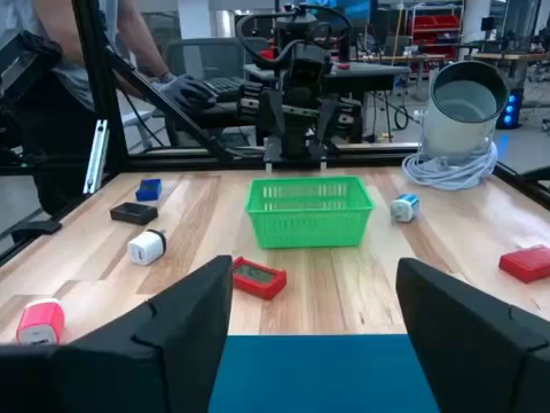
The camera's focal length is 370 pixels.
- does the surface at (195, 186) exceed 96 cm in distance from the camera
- Nope.
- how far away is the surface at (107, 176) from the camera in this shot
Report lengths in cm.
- 73.5 cm.
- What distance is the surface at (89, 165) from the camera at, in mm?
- 681 mm.
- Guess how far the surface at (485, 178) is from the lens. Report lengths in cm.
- 65.1 cm.
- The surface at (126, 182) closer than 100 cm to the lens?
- Yep.
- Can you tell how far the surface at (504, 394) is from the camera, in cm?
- 6.2 cm.
